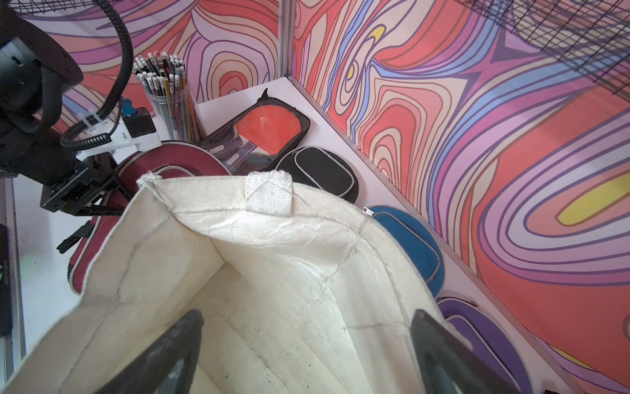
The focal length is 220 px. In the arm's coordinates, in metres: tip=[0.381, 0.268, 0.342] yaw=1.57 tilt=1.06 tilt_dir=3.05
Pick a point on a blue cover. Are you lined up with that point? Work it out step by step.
Blue cover: at (423, 257)
Going straight down, the gripper lands at: (276, 344)
Gap right in the picture ~ 0.270 m
Gap up in the picture ~ 0.134 m
Picture right, in the arm's axes = (cos(yaw), sin(yaw)) = (cos(1.57), sin(1.57)) = (0.001, 1.000)
Picture up, in the arm's axes = (-sin(yaw), cos(yaw)) = (-1.000, 0.001)
Move = gap right * picture right + gap up * picture up = 0.270 * (0.001, 1.000) + 0.134 * (-1.000, 0.001) = (-0.134, 0.270) m
Target = tip + move = (0.381, 0.268) + (-0.134, 0.270) = (0.247, 0.538) m
Length of the move = sqrt((-0.134)**2 + 0.270**2) = 0.301 m
Lined up (within 0.02 m)? 0.301 >= 0.02, so no
